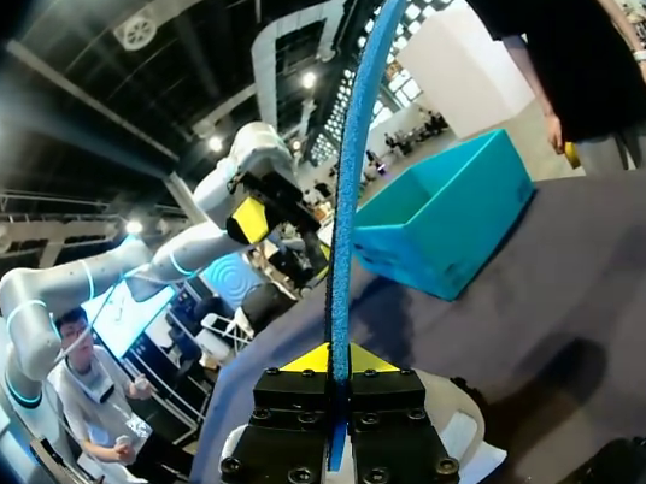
Depth reading at pixel x=433, y=62, in m? Digits only.
=> 4.26
Tell me the distance between the camera and pixel x=481, y=356. Answer in m. Digits only.
=> 0.21
Please tell me the depth of pixel x=268, y=70 as seen from the camera. Answer in m. Digits only.
=> 5.26
Report the depth value at pixel x=376, y=290. Answer in m. Digits only.
=> 0.53
what depth is pixel x=295, y=192 at
Answer in m. Digits only.
=> 0.33
Which has the larger distance to the camera, pixel x=508, y=87 or pixel x=428, y=64?
=> pixel x=428, y=64
Straight-line distance, pixel x=428, y=64 to pixel x=481, y=356, in m? Digits only.
=> 6.38
